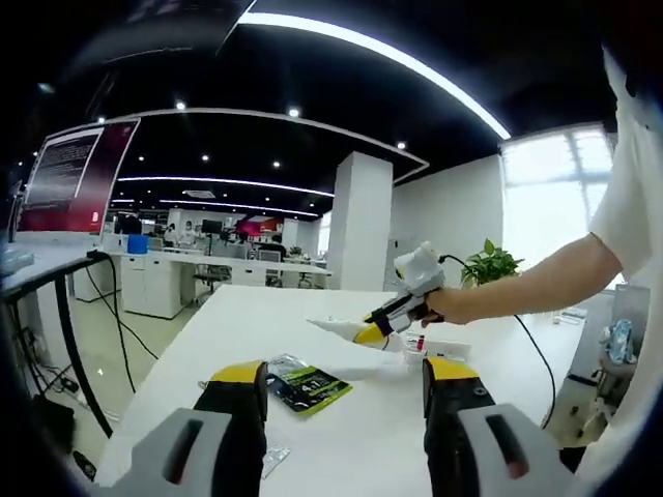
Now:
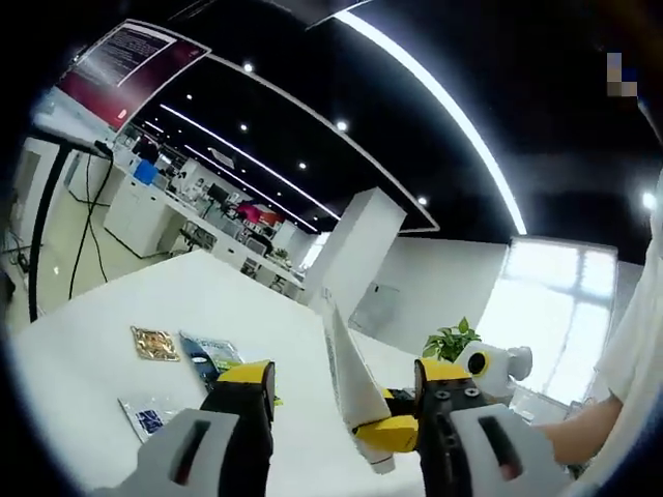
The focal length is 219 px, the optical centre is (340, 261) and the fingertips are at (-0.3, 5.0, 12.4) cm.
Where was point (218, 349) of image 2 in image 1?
[279, 365]
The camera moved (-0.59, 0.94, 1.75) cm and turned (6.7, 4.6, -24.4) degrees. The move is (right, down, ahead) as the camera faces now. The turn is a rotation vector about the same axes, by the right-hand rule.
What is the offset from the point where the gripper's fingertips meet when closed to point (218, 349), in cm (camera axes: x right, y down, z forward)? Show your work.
In image 1: (279, 365)
Lens distortion: too large to triangulate
Estimated depth ≈ 28.3 cm
Right of the camera ≈ -19.1 cm
Down from the camera ≈ 13.8 cm
Offset = (right, down, depth) - fingertips = (-19.1, 13.8, 28.3) - (-0.3, 5.0, 12.4) = (-18.8, 8.8, 15.9) cm
Between the fingers? no
